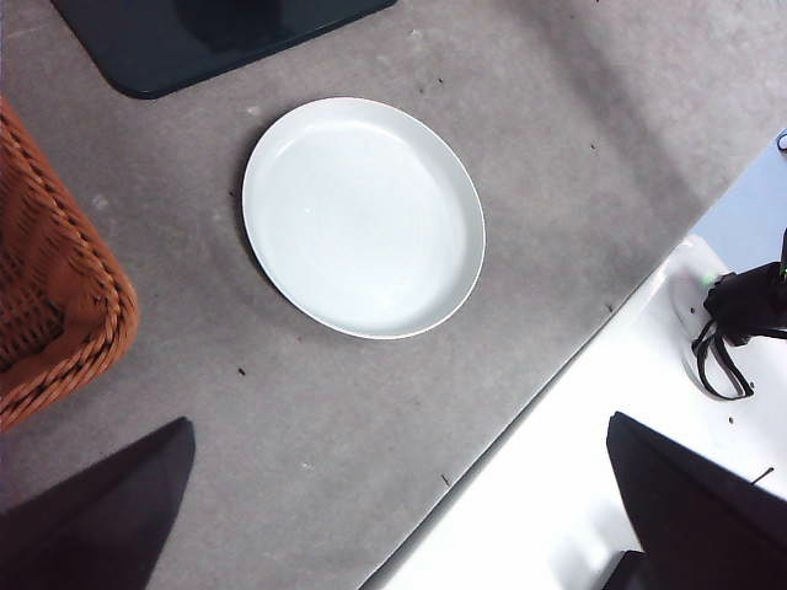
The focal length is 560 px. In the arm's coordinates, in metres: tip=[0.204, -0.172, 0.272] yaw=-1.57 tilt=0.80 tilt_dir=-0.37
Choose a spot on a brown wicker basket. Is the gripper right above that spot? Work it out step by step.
Brown wicker basket: at (69, 318)
Where the gripper would land: (261, 487)
Error right in the picture ≈ -0.116 m
Error up in the picture ≈ 0.086 m
Picture right, in the arm's axes = (cos(yaw), sin(yaw)) = (cos(-1.57), sin(-1.57)) = (0.001, -1.000)
Picture up, in the arm's axes = (-sin(yaw), cos(yaw)) = (1.000, 0.001)
Move = error right × picture right + error up × picture up = -0.116 × (0.001, -1.000) + 0.086 × (1.000, 0.001) = (0.086, 0.116) m
Target = tip + move = (0.204, -0.172) + (0.086, 0.116) = (0.290, -0.056) m
Length of the move = √(0.086² + 0.116²) = 0.144 m
Lined up (within 0.02 m)? 0.144 ≥ 0.02, so no
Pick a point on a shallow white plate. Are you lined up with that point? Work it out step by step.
Shallow white plate: at (364, 218)
Where the gripper would land: (261, 487)
Error right in the picture ≈ 0.058 m
Error up in the picture ≈ 0.192 m
Picture right, in the arm's axes = (cos(yaw), sin(yaw)) = (cos(-1.57), sin(-1.57)) = (0.001, -1.000)
Picture up, in the arm's axes = (-sin(yaw), cos(yaw)) = (1.000, 0.001)
Move = error right × picture right + error up × picture up = 0.058 × (0.001, -1.000) + 0.192 × (1.000, 0.001) = (0.192, -0.058) m
Target = tip + move = (0.204, -0.172) + (0.192, -0.058) = (0.396, -0.230) m
Length of the move = √(0.192² + (-0.058)²) = 0.201 m
Lined up (within 0.02 m)? 0.201 ≥ 0.02, so no
